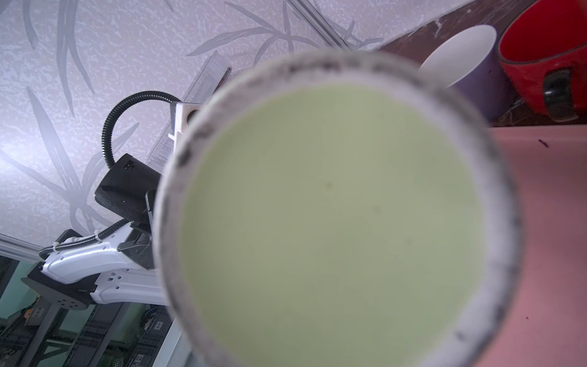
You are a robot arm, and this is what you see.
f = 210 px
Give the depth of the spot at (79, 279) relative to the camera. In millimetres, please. about 353 millimetres
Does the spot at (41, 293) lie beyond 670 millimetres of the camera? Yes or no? no
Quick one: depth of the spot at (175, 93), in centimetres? about 63.6 centimetres
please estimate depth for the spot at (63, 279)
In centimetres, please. about 34.1 centimetres
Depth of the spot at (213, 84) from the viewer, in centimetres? about 58.0 centimetres
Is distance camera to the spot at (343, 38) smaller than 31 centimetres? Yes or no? no
